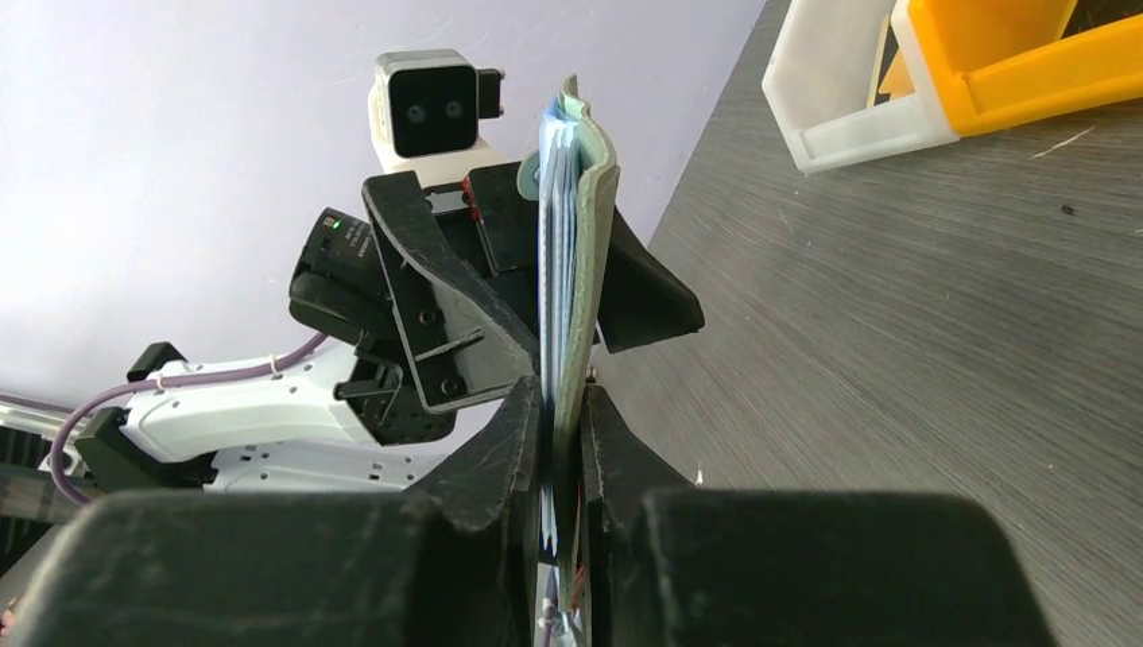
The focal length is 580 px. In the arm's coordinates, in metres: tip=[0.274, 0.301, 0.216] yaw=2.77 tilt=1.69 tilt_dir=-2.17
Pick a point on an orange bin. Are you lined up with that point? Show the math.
Orange bin: at (1018, 74)
Where the gripper would land if it went straight down: (1072, 586)
Gap right in the picture ~ 0.127 m (measured in the arm's xy plane; from this camera angle, the point appears left of the landing spot)
Gap up in the picture ~ 0.147 m
Picture right, in the arm's axes = (cos(yaw), sin(yaw)) = (cos(2.77), sin(2.77)) = (-0.932, 0.363)
Picture up, in the arm's axes = (-sin(yaw), cos(yaw)) = (-0.363, -0.932)
Move = gap right * picture right + gap up * picture up = 0.127 * (-0.932, 0.363) + 0.147 * (-0.363, -0.932) = (-0.172, -0.091) m
Goal = tip + move = (0.274, 0.301) + (-0.172, -0.091) = (0.102, 0.210) m
Length of the move = sqrt((-0.172)**2 + (-0.091)**2) = 0.195 m
Lined up (within 0.02 m)? 0.195 >= 0.02, so no
